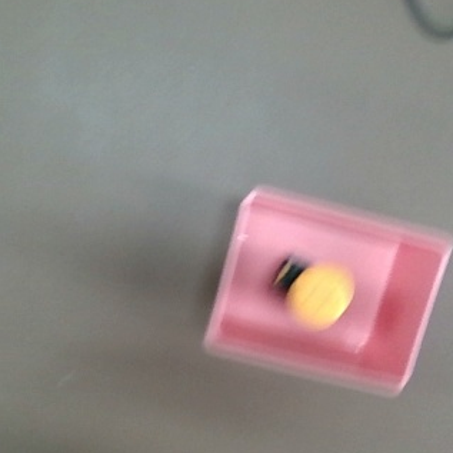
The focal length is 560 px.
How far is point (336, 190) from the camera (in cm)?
42.8
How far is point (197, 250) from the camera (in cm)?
43.1
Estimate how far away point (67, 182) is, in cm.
41.9
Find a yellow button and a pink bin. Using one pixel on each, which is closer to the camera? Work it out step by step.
Yellow button: at (320, 293), depth ≈ 36.1 cm
Pink bin: at (396, 260), depth ≈ 42.8 cm
Comparison: 36.1 < 42.8
Closer: yellow button
